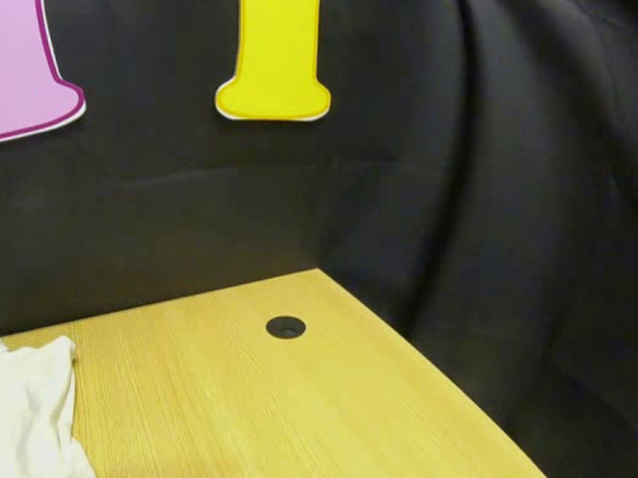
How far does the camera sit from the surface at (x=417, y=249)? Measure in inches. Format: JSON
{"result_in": 28.4}
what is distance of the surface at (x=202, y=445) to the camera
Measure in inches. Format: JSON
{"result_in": 13.2}
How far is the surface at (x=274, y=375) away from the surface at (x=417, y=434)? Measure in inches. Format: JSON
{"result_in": 7.4}
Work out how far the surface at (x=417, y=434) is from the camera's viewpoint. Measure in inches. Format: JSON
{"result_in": 15.1}
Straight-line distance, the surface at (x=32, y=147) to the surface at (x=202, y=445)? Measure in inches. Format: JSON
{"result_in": 16.0}
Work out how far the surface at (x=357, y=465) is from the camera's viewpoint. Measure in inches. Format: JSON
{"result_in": 13.2}
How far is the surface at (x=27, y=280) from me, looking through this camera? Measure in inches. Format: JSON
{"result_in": 16.9}
